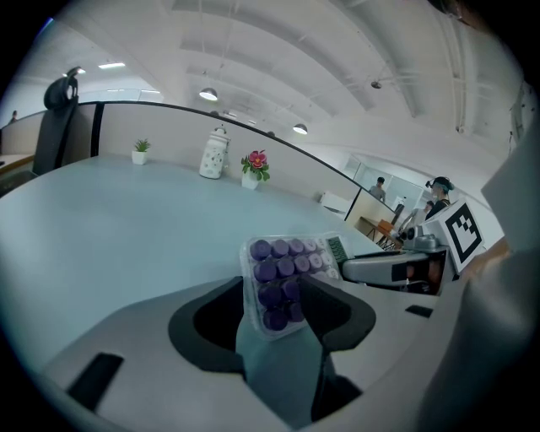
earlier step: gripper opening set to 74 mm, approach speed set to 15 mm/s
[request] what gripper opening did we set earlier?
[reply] 74 mm
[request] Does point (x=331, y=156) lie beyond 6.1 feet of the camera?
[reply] yes
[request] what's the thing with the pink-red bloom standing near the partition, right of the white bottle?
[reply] a potted flower
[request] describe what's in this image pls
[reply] A wide-angle wrist view shows black-tipped gripper jaws at a clear tray of purple and pale round pieces on a light table, with another gripper at right and plants and a white bottle near the partition.
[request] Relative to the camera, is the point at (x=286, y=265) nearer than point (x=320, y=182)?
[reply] yes
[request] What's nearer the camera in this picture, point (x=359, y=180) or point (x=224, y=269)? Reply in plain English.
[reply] Pretty sure it's point (x=224, y=269).
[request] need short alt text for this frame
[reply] A gripper's-eye view of a pale desk in an office, with a clear tray of purple pieces between the jaws.
